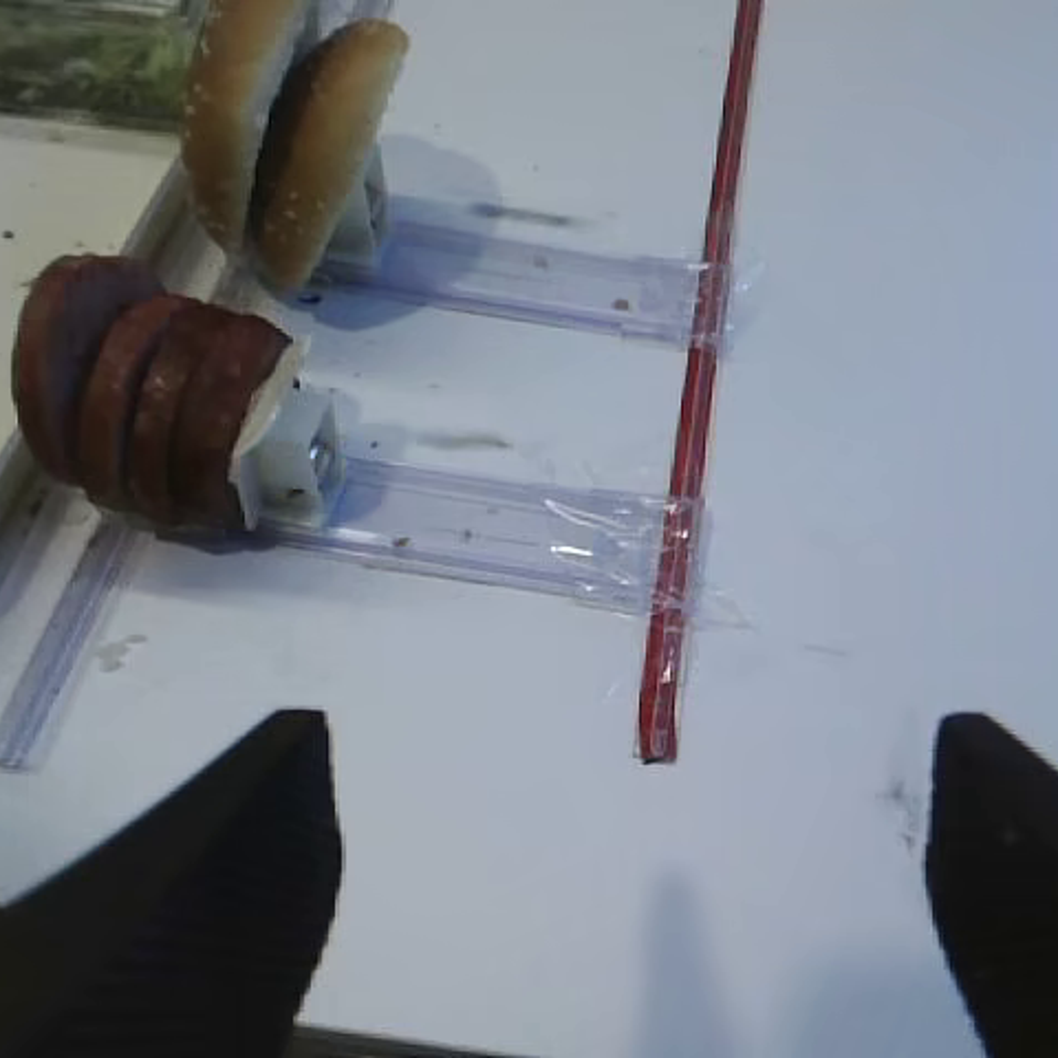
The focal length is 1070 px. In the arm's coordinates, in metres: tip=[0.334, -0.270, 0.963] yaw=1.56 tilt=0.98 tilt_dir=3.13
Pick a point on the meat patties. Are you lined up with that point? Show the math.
Meat patties: pixel (124, 422)
Spot straight below the gripper: (623, 1031)
Error right in the image ≈ -0.129 m
Error up in the image ≈ 0.134 m
Image right, in the arm's axes = (cos(yaw), sin(yaw)) = (cos(1.56), sin(1.56)) = (0.011, 1.000)
Image up, in the arm's axes = (-sin(yaw), cos(yaw)) = (-1.000, 0.011)
Move = error right × image right + error up × image up = -0.129 × (0.011, 1.000) + 0.134 × (-1.000, 0.011) = (-0.135, -0.128) m
Target = tip + move = (0.334, -0.270) + (-0.135, -0.128) = (0.199, -0.398) m
Distance to move = √((-0.135)² + (-0.128)²) = 0.186 m
Lined up (within 0.02 m)? 0.186 ≥ 0.02, so no
